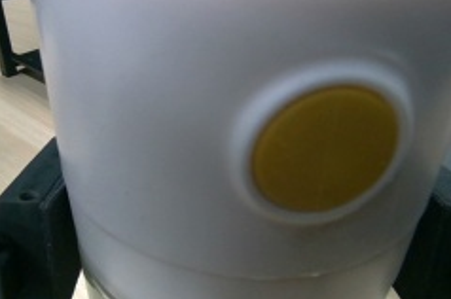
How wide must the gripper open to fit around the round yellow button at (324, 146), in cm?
1.6 cm
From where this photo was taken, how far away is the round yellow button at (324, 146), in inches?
1.7 in
